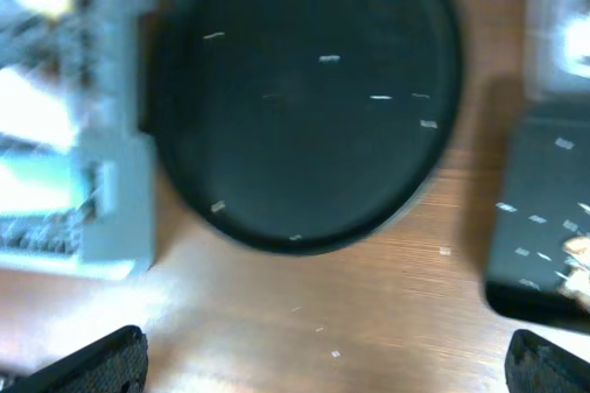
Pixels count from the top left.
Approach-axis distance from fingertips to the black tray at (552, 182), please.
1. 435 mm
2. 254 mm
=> 2
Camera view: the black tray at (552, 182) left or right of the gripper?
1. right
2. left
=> 1
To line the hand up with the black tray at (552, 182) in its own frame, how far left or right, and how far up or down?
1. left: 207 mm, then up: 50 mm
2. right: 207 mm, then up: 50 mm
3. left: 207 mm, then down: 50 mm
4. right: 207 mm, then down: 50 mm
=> 4
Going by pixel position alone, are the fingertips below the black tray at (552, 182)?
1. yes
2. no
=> 1
